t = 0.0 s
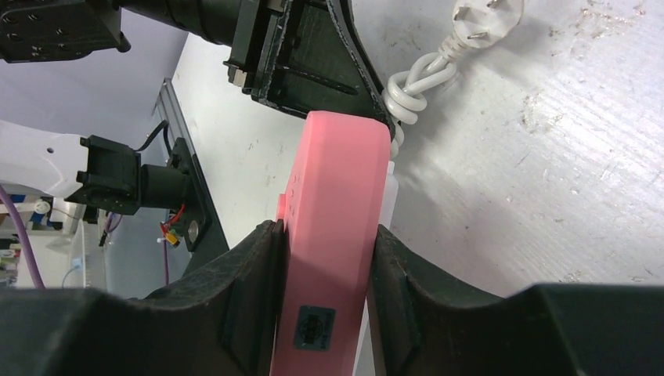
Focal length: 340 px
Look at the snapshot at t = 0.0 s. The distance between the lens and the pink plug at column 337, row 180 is 116 mm.
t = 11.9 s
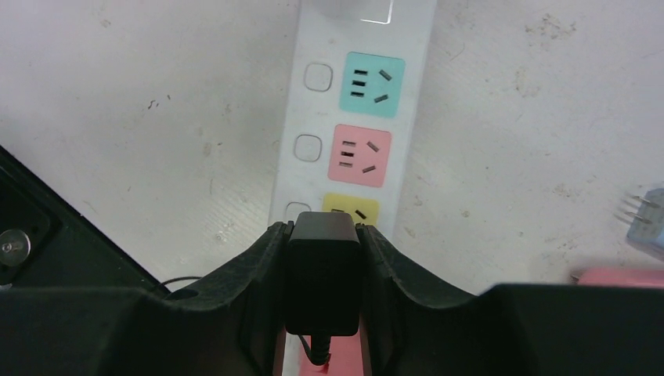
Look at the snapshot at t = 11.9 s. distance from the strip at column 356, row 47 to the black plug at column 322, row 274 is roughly 137 mm
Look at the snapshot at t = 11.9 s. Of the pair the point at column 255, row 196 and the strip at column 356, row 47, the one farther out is the point at column 255, row 196.
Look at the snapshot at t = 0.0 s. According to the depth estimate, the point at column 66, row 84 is 610 mm from the camera.
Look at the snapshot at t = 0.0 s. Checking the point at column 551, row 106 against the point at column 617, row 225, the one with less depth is the point at column 617, row 225.
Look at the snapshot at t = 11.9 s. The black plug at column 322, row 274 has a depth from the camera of 115 mm.
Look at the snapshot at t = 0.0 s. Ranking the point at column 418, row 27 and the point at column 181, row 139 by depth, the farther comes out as the point at column 181, row 139.
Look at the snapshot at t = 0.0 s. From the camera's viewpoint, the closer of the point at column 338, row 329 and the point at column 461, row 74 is the point at column 338, row 329.
